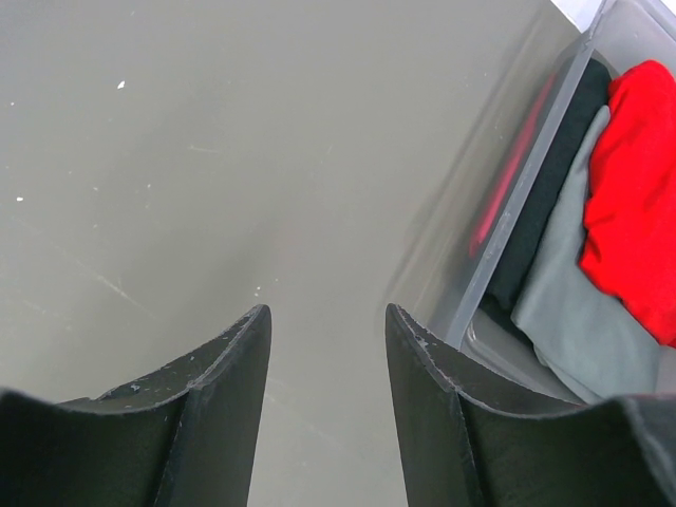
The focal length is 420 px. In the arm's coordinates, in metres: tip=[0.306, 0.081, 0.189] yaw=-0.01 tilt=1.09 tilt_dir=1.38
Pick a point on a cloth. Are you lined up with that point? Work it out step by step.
Cloth: pixel (627, 259)
Going straight down, the gripper lands at: (251, 323)
Gap right in the picture ≈ 0.294 m
Gap up in the picture ≈ 0.056 m
Picture right, in the arm's axes = (cos(yaw), sin(yaw)) = (cos(-0.01), sin(-0.01)) = (1.000, -0.010)
Picture up, in the arm's axes = (-sin(yaw), cos(yaw)) = (0.010, 1.000)
Move = gap right × picture right + gap up × picture up = 0.294 × (1.000, -0.010) + 0.056 × (0.010, 1.000) = (0.295, 0.053) m
Target = tip + move = (0.306, 0.081) + (0.295, 0.053) = (0.601, 0.134) m
Distance to move = √(0.295² + 0.053²) = 0.300 m
Lined up (within 0.02 m)? 0.300 ≥ 0.02, so no
